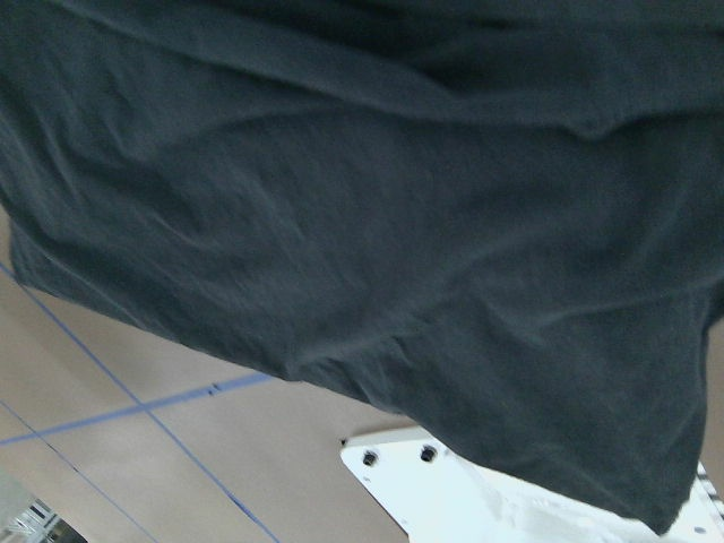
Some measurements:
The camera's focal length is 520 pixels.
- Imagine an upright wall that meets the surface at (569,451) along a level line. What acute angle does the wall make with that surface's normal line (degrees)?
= 13
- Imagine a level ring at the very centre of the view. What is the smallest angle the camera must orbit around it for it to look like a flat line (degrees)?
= 45
